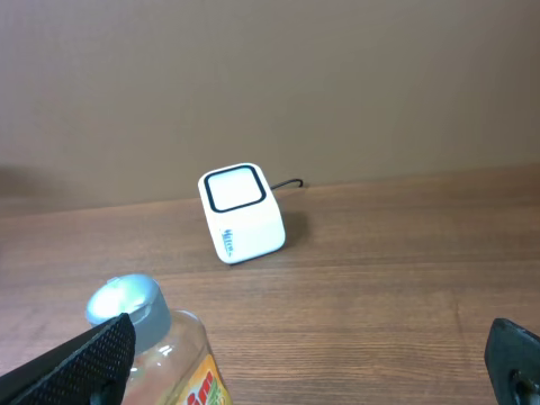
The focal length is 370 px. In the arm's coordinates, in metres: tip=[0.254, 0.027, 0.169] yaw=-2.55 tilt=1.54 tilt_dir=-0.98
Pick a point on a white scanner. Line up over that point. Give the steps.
White scanner: pixel (242, 214)
Spot straight below the gripper: below the image
Gap right in the image ≈ -0.104 m
Gap up in the image ≈ 0.328 m
Image right, in the arm's axes = (cos(yaw), sin(yaw)) = (cos(-2.55), sin(-2.55)) = (-0.830, -0.558)
Image up, in the arm's axes = (-sin(yaw), cos(yaw)) = (0.558, -0.830)
Move = gap right × image right + gap up × image up = -0.104 × (-0.830, -0.558) + 0.328 × (0.558, -0.830) = (0.269, -0.214) m
Target = tip + move = (0.254, 0.027) + (0.269, -0.214) = (0.523, -0.187) m
Distance to move = √(0.269² + (-0.214)²) = 0.344 m
Already lined up (within 0.02 m)? 0.344 ≥ 0.02, so no
